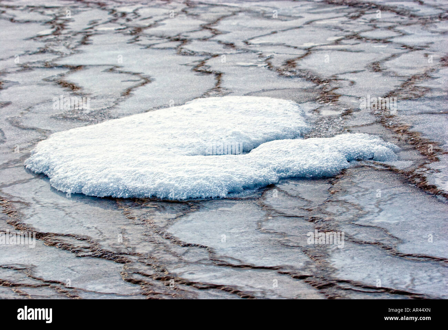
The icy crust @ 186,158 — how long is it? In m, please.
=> Roughly 1.0m.
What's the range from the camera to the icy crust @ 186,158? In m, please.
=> Roughly 1.9m.
